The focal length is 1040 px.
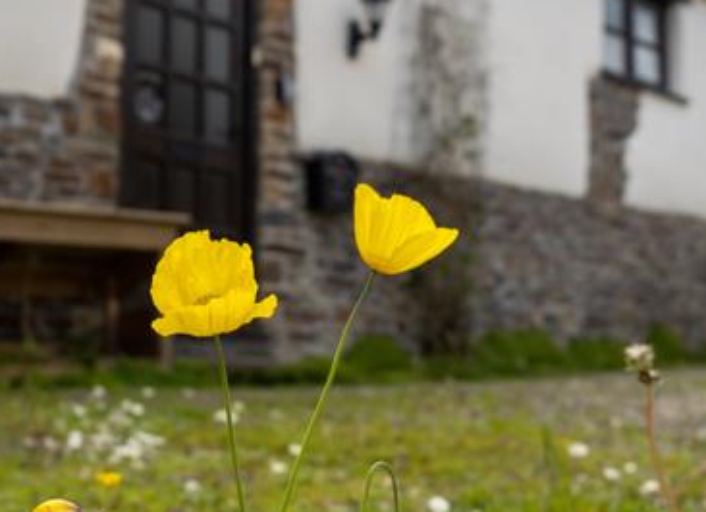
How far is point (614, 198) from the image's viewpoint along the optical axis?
10614 millimetres

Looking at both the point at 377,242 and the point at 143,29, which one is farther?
the point at 143,29

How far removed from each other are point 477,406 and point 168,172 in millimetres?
2895

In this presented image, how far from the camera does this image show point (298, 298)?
747 cm

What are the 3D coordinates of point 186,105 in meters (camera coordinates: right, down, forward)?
(-1.16, -1.05, 7.12)

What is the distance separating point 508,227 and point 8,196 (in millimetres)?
4710

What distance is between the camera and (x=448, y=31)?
29.2ft

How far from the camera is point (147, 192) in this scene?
6826 millimetres

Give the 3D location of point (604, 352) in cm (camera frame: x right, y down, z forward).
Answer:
(219, 85, 957)

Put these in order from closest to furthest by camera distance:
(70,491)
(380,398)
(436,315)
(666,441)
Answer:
1. (70,491)
2. (666,441)
3. (380,398)
4. (436,315)

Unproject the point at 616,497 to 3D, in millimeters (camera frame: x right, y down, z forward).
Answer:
(543, 505, 2271)

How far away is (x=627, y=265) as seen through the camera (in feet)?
35.0

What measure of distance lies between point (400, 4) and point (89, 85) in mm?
3083

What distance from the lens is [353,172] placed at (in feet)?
25.4

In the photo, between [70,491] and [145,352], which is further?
[145,352]

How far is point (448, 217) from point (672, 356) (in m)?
3.39

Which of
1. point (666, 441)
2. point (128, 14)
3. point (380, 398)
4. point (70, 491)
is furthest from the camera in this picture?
point (128, 14)

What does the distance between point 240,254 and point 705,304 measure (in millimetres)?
11645

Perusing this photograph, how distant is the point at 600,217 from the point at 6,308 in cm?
627

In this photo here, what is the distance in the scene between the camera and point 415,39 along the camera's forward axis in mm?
8579

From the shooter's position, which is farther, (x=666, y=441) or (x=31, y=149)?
(x=31, y=149)

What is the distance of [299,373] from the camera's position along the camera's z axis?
22.3 ft

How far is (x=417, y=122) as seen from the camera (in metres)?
8.52
